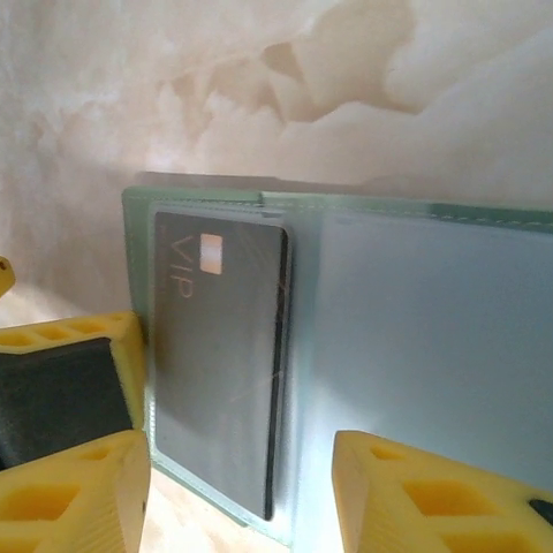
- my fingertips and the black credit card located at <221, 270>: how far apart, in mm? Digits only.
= 56
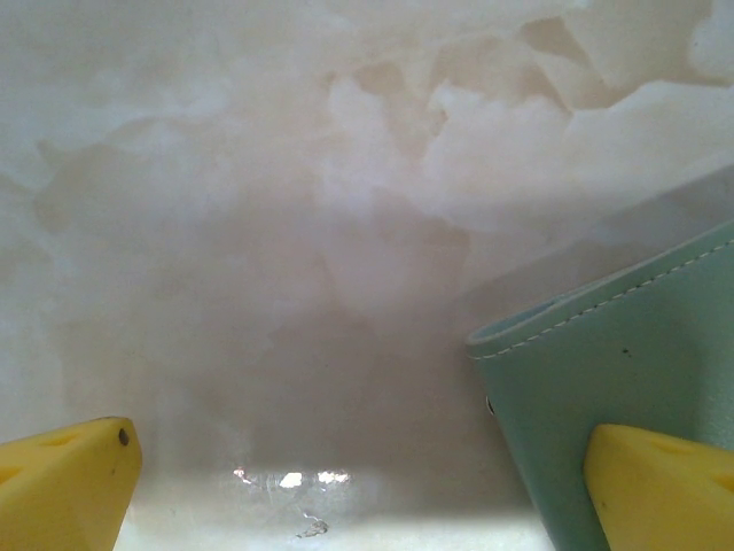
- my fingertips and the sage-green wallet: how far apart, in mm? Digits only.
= 57
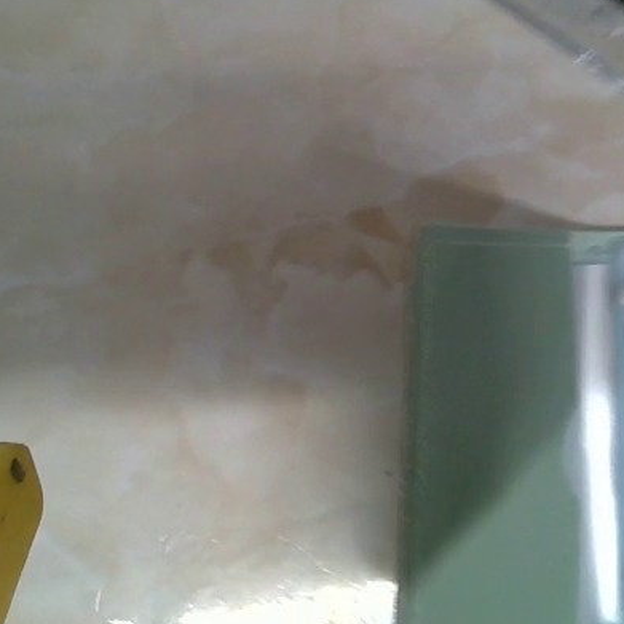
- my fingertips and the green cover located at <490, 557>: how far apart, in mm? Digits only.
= 86
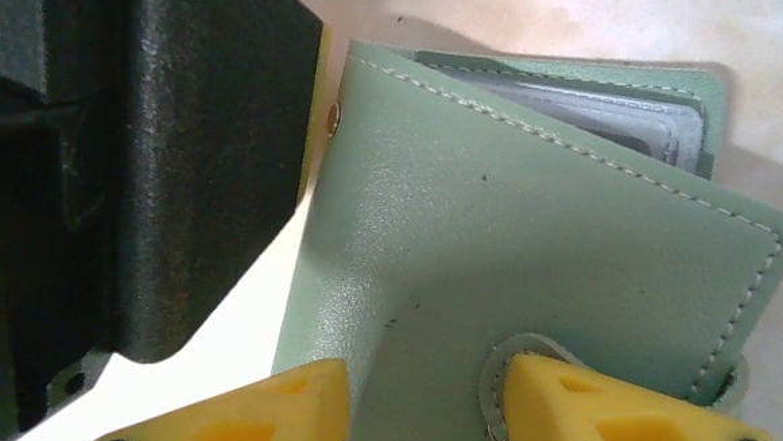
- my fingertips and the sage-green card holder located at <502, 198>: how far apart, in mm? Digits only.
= 35
